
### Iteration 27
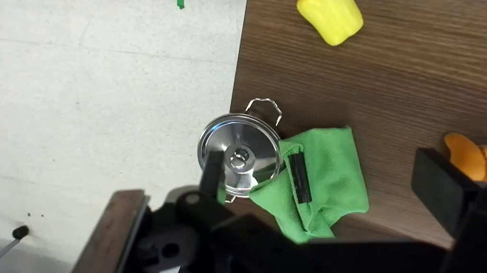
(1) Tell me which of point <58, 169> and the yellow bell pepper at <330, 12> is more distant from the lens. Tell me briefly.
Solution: point <58, 169>
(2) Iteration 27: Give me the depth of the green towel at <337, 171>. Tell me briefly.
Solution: 14.2 inches, roughly.

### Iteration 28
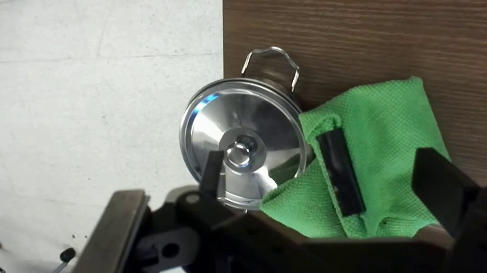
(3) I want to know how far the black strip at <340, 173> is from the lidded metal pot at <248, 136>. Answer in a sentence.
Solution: I'd say 3.1 inches.
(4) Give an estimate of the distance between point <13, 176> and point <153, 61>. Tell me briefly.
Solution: About 37.0 inches.
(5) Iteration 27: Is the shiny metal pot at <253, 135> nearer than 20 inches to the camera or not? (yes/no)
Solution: Yes
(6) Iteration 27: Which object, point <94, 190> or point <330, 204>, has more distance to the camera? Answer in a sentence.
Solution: Point <94, 190> lies farther out.

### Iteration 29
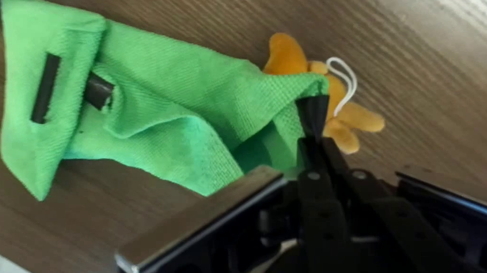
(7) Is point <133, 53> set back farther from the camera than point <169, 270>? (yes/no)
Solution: Yes
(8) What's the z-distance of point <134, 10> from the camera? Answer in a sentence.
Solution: It's 9.7 inches away.

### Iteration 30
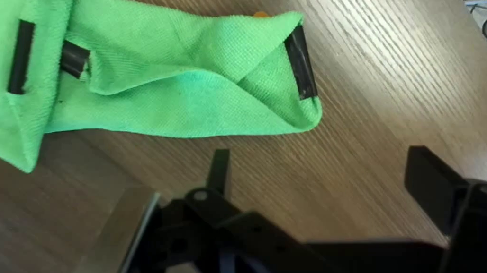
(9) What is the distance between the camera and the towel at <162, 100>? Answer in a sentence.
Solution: It's 10.5 inches away.
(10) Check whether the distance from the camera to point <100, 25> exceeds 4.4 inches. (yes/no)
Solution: Yes
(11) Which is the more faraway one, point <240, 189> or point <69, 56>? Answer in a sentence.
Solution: It's point <240, 189>.
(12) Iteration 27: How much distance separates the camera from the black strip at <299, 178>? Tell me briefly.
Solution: Maybe 14.3 inches.
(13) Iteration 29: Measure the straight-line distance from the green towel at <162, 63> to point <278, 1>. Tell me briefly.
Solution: Estimated: 3.5 inches.
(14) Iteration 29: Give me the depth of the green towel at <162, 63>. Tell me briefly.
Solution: Close to 9.1 inches.
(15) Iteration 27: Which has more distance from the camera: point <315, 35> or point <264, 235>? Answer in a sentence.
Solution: It's point <315, 35>.
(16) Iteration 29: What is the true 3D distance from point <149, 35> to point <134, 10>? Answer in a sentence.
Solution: The distance is about 1.3 inches.
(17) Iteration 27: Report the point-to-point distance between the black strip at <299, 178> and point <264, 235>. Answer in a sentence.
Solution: My estimate is 10.9 inches.
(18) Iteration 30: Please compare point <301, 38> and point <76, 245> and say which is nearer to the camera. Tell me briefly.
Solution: Going with point <301, 38>.
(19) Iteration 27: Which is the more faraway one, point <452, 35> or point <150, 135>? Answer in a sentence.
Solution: I think point <150, 135>.
